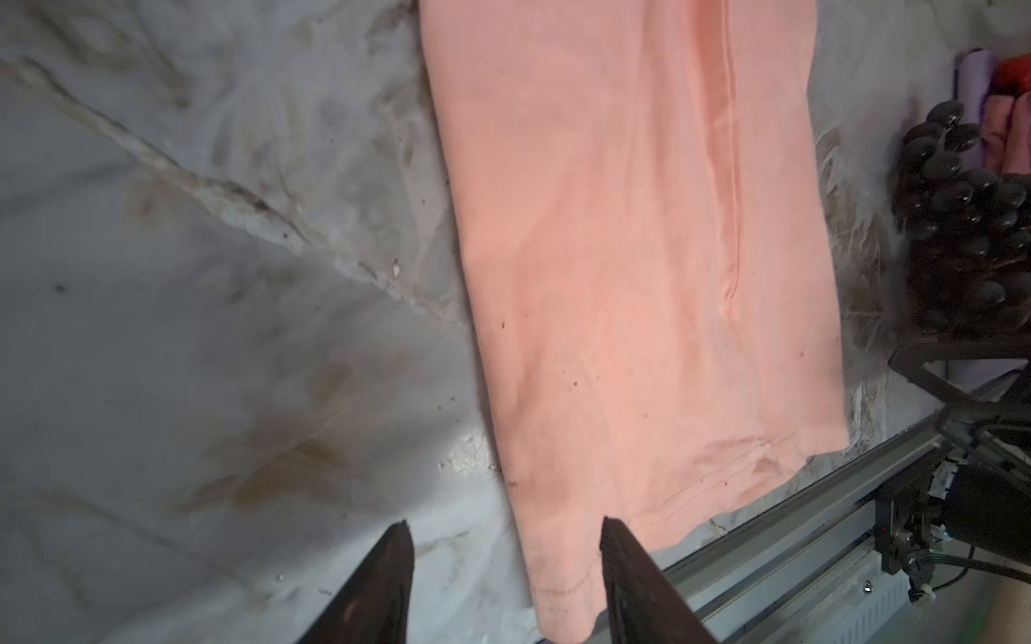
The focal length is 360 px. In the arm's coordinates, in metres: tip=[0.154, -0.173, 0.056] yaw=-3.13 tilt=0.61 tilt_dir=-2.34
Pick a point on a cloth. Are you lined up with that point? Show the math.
Cloth: at (624, 115)
Spot straight below the gripper: (448, 475)
Gap right in the picture ≈ 0.079 m
Gap up in the picture ≈ 0.140 m
Picture right, in the arm's axes = (cos(yaw), sin(yaw)) = (cos(-3.13), sin(-3.13)) = (-1.000, -0.012)
Picture up, in the arm's axes = (-sin(yaw), cos(yaw)) = (0.012, -1.000)
Move = gap right × picture right + gap up × picture up = 0.079 × (-1.000, -0.012) + 0.140 × (0.012, -1.000) = (-0.077, -0.141) m
New position = tip + move = (0.154, -0.173) + (-0.077, -0.141) = (0.077, -0.314) m
Length of the move = √((-0.077)² + (-0.141)²) = 0.161 m
Lined up (within 0.02 m)? 0.161 ≥ 0.02, so no
